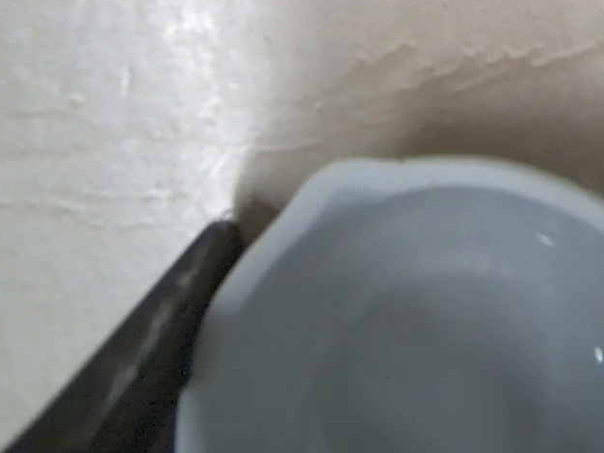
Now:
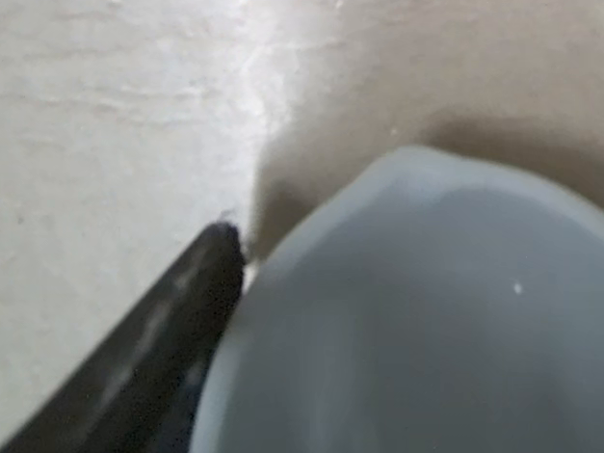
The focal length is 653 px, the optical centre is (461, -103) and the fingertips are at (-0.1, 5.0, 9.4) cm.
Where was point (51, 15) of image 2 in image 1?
[6, 114]
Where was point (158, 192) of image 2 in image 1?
[119, 298]
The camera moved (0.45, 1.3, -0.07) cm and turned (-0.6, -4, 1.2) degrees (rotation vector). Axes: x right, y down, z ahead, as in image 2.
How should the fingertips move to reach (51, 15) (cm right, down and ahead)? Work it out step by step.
In image 1: (6, 114)
Lens distortion: small
With the camera's turn undone = (6, 114) rotated by (0.6, 4, -1.2) degrees = (76, 106)
Shift in y = 106 - 15 = 91 px
Pixels from centre = 106 - (-103) = 209 px
Depth = (focal length * move down - pixels from centre * move ahead) / shift = (653 * 1.3 - 209 * (-0.07)) / 91 = (848.9 - (-14.63)) / 91 = 863.53 / 91 = 9.5 cm
Right of the camera = (x - centre x) * depth / focal length = (51 - 461) * 9.5 / 653 = -6.0 cm
Down from the camera = (y - centre y) * depth / focal length = (15 - (-103)) * 9.5 / 653 = 1.7 cm
Offset = (right, down, depth) - fingertips = (-6.0, 1.7, 9.5) - (-0.1, 5.0, 9.4) = (-5.9, -3.3, 0.1) cm
Between the fingers? no
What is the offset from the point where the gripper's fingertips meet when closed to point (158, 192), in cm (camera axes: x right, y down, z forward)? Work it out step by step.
In image 1: (119, 298)
Lens distortion: small
With the camera's turn undone = (119, 298) rotated by (0.6, 4, -1.2) degrees = (185, 282)
Shift in y = 282 - 192 = 90 px
Pixels from centre = 282 - (-103) = 385 px
Depth = (focal length * move down - pixels from centre * move ahead) / shift = (653 * 1.3 - 385 * (-0.07)) / 90 = (848.9 - (-26.95)) / 90 = 875.85 / 90 = 9.7 cm
Right of the camera ≈ -4.5 cm
Down from the camera ≈ 4.1 cm
Offset = (right, down, depth) - fingertips = (-4.5, 4.1, 9.7) - (-0.1, 5.0, 9.4) = (-4.4, -0.9, 0.3) cm
Between the fingers? maybe
